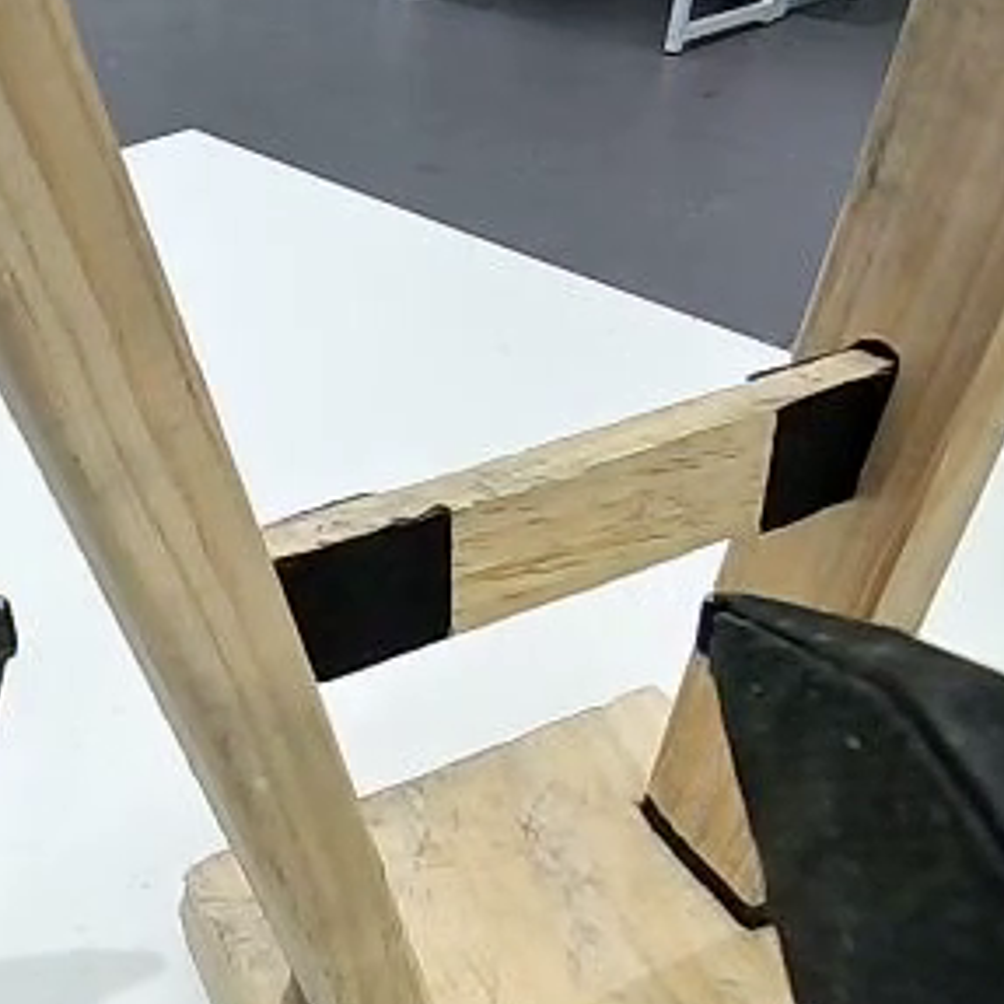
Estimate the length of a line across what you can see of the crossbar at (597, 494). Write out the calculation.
True size ≈ 2.4 cm
Endpoints: (577, 434), (625, 577)
Size in the image = √((625 - 577)² + (577 - 434)²) = 151 px
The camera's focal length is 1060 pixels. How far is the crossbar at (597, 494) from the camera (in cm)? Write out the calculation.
Distance from the camera = focal length × true size / size in the image = 1060 × 2.4 / 151 = 16.8 cm
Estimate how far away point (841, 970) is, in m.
0.07
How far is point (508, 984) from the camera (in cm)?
20.7
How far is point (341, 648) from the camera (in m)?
0.14
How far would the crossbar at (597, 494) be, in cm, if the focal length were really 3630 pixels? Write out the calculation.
Distance from the camera = focal length × true size / size in the image = 3630 × 2.4 / 151 = 57.7 cm
